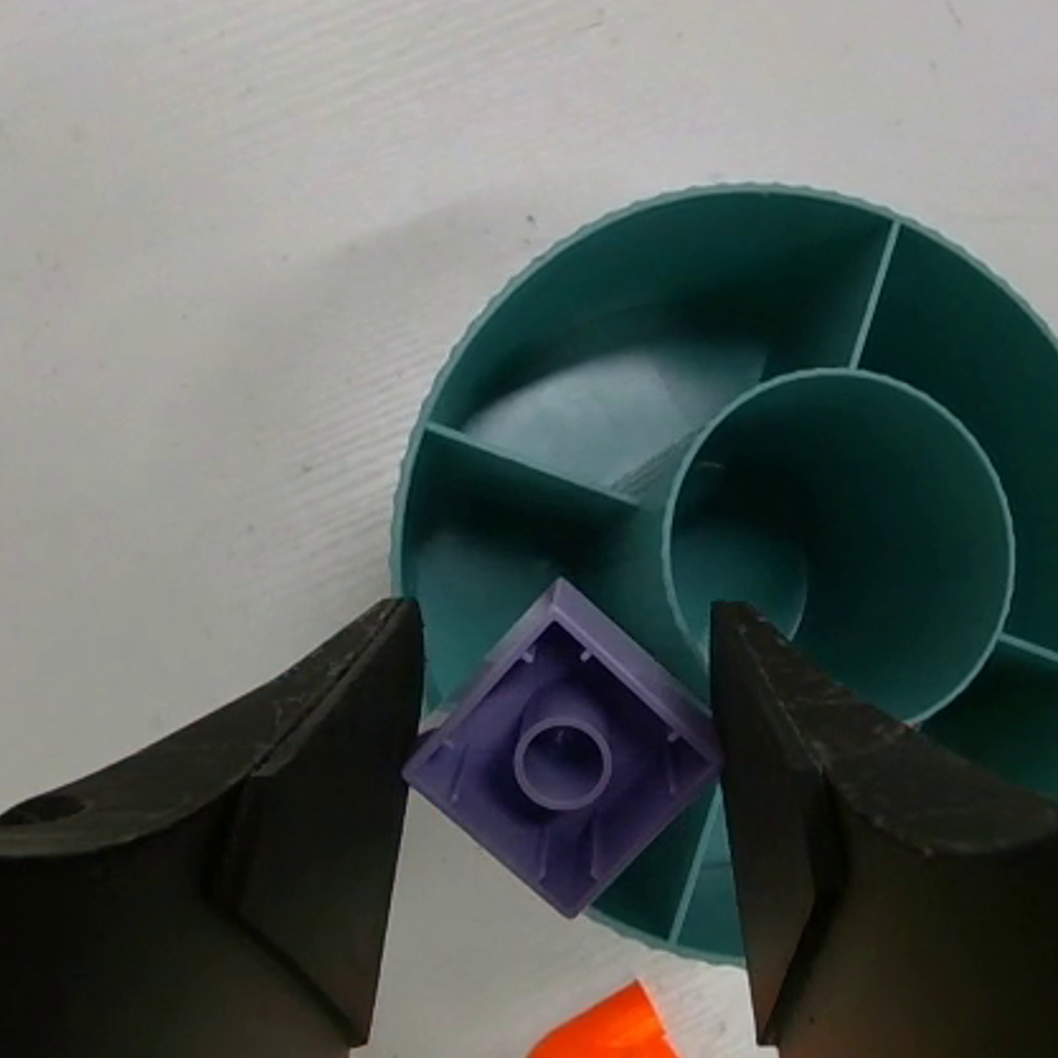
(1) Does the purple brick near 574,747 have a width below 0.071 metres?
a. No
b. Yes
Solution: b
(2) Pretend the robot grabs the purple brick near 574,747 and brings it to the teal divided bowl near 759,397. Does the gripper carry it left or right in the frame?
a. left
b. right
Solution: b
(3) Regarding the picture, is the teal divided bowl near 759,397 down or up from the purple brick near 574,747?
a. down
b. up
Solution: b
